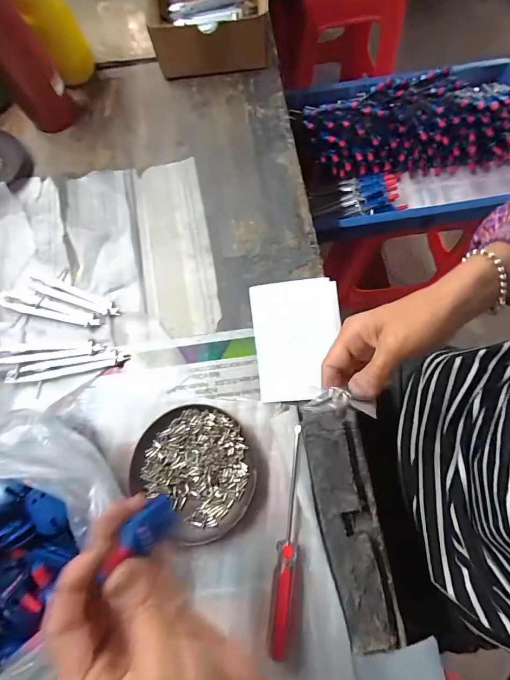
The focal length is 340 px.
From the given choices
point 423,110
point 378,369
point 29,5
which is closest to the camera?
point 378,369

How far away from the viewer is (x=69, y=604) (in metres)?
0.18

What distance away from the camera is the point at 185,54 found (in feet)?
1.38

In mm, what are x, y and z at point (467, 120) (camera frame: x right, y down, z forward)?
(333, -346, 500)

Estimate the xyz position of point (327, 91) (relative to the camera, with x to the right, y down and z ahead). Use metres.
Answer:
(0.125, -0.435, 0.555)

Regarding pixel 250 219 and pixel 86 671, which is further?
pixel 250 219

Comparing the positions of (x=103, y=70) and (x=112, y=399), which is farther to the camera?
(x=103, y=70)

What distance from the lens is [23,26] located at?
0.37 meters

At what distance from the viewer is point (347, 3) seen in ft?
2.37

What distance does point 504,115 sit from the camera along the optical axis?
500 millimetres

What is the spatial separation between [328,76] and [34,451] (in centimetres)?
129.0

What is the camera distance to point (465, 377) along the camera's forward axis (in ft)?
1.29

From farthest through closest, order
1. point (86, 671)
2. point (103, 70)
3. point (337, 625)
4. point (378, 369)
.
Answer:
1. point (103, 70)
2. point (337, 625)
3. point (378, 369)
4. point (86, 671)

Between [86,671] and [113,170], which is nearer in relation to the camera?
[86,671]

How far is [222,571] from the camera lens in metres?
0.32

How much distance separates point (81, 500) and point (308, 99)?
658mm

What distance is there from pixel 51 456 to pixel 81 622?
134 millimetres

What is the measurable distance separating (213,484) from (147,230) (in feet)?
0.99

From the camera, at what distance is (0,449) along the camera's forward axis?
274mm

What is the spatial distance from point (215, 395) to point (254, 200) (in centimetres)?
24.8

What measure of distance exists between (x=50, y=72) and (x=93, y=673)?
0.58m

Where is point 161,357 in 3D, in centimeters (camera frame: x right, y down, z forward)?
(-10.3, 1.8, 37.4)

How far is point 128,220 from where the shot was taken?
1.338 feet
